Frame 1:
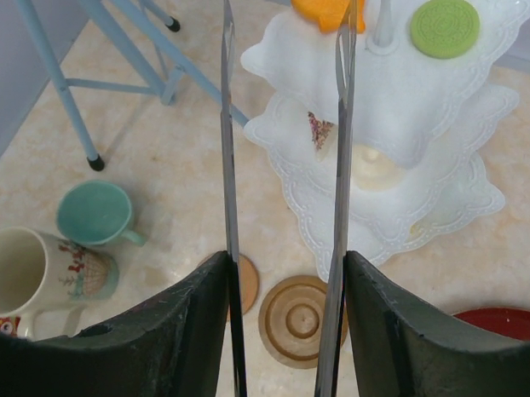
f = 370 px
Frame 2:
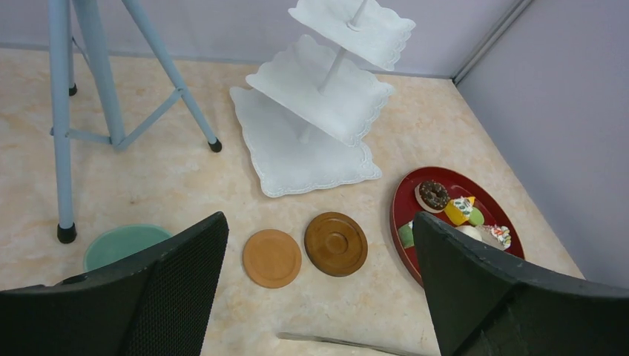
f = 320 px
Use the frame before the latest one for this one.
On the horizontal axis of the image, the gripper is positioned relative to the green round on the left.
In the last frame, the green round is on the left.
